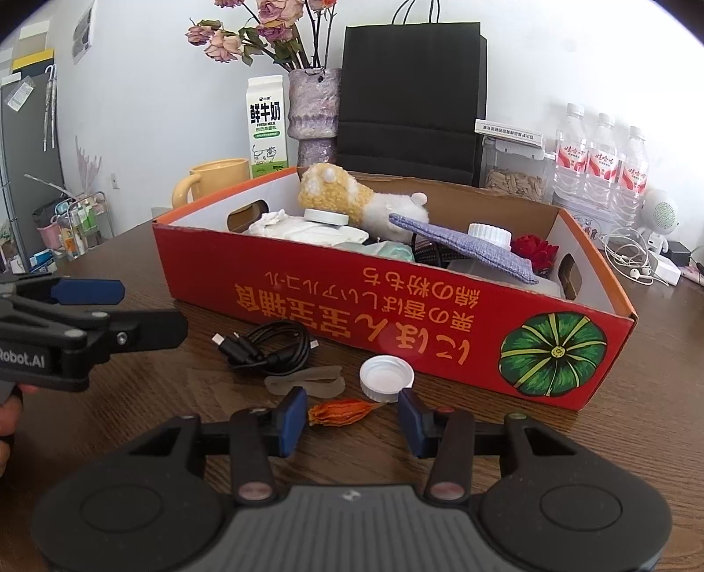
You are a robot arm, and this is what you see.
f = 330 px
So how far away from us is the surface at column 362, row 221 in this picture? Tell me briefly.
Answer:
Somewhere near 0.321 m.
So which is further, the surface at column 463, row 271 or the surface at column 510, row 452? Answer in a sentence.
Answer:
The more distant is the surface at column 463, row 271.
How far does the surface at column 357, row 298 lie from the point of view of this shot? Tell me briefly.
Answer:
About 0.175 m.
Is it the surface at column 128, row 373 or the surface at column 144, row 332 that's closer to the camera? Answer in a sentence.
Answer:
The surface at column 144, row 332 is closer.
What's the camera depth reading for the surface at column 608, row 458? Answer in a sentence.
Answer:
I'd say 0.130 m.
I want to know how far the surface at column 128, row 373 is from the surface at column 608, row 458. Tell me briefly.
Answer:
Estimated: 0.305 m.
